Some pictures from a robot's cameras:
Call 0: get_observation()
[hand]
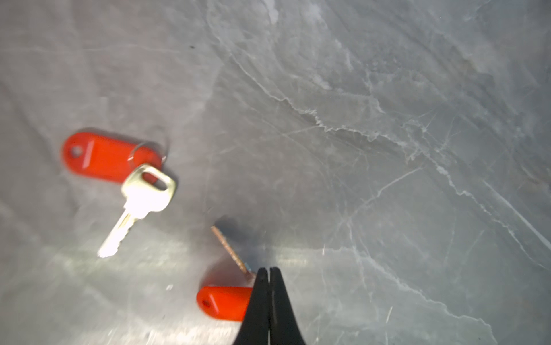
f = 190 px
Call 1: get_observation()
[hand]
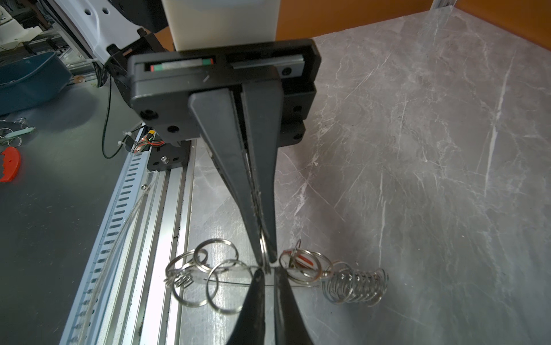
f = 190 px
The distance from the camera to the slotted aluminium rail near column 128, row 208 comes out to 30.1 cm.
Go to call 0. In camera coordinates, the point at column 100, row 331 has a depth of 10.8 cm.
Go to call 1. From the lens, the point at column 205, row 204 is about 28.5 cm away.
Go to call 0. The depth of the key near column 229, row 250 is 12.0 cm.
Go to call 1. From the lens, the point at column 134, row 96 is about 8.6 cm away.
